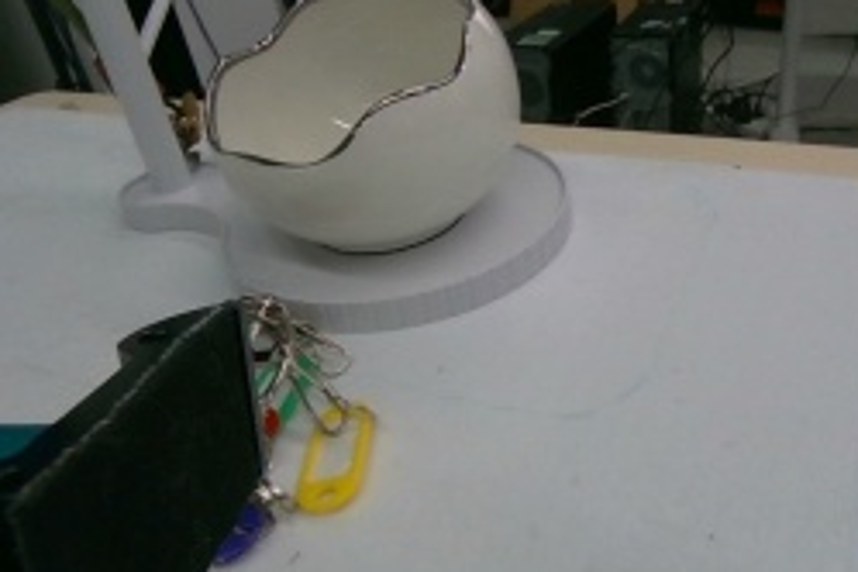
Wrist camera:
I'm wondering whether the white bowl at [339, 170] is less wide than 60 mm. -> no
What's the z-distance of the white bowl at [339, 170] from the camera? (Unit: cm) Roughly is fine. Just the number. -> 28
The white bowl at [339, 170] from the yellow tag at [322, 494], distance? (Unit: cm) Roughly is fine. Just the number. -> 12
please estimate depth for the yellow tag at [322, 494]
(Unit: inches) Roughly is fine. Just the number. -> 9
